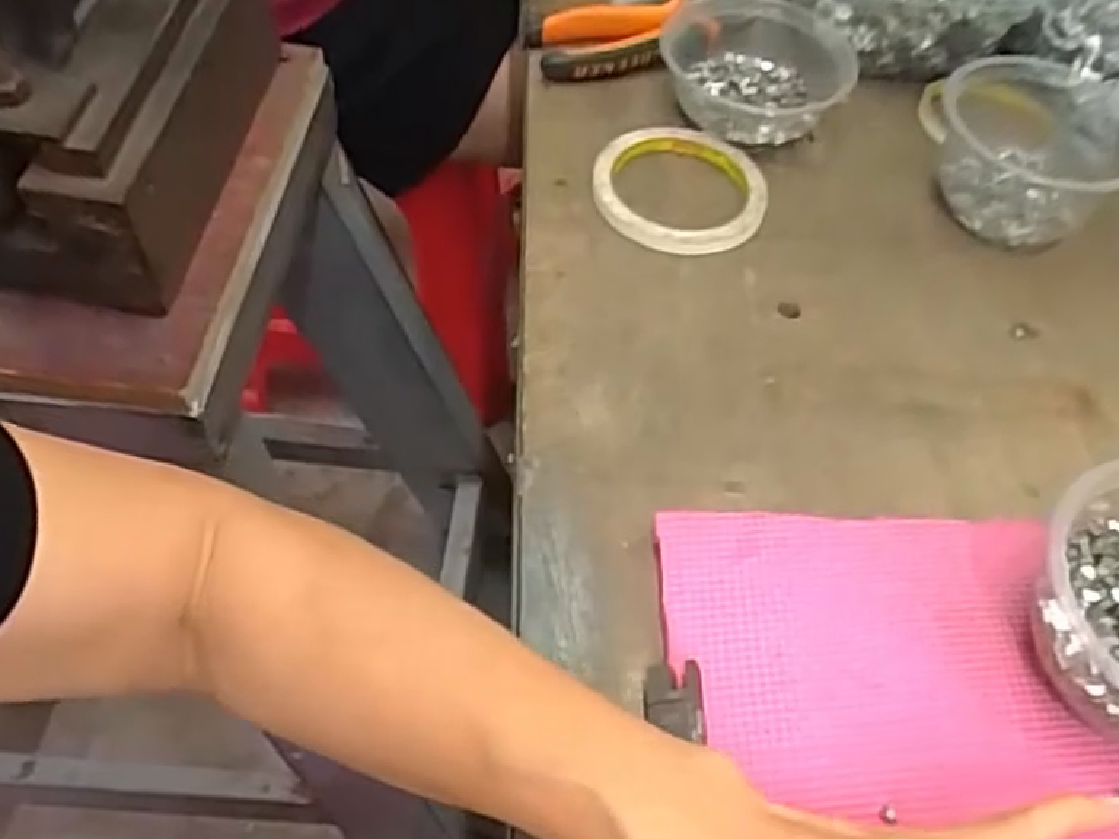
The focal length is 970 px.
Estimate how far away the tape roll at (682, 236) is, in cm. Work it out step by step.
Edges: (591, 193), (768, 193)
Real span ≈ 10.0 cm
Span in pixels = 768 − 591 = 177 px
Depth = focal length × real span / span in pixels = 970 × 10.0 / 177 = 54.8 cm
